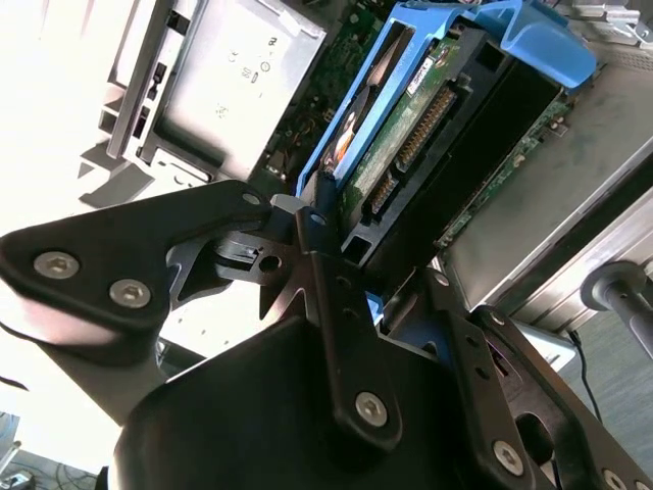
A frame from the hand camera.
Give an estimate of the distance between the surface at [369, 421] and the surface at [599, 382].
Straight line: 87.7 in.

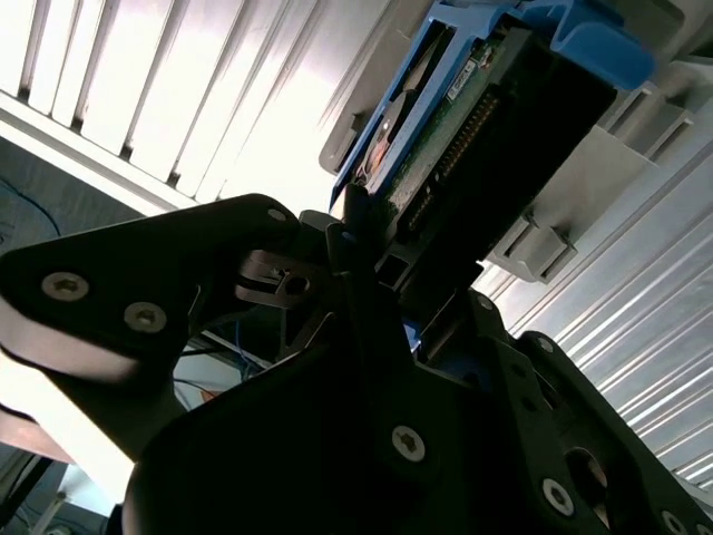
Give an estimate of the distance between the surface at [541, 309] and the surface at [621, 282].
Straight line: 2.6 in.

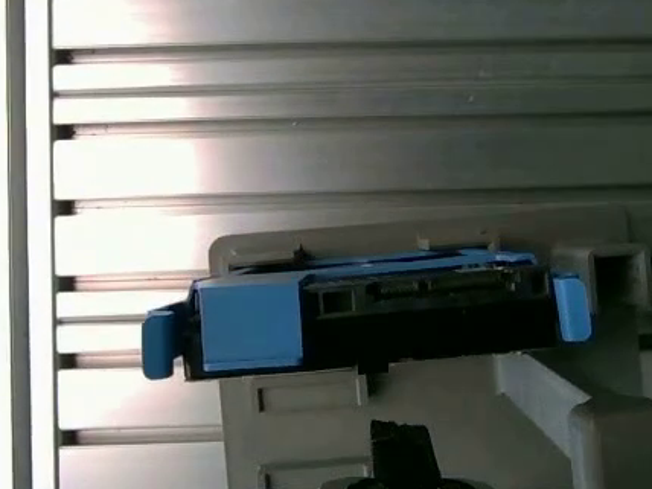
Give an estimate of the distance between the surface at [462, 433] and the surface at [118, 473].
Straight line: 7.1 in.

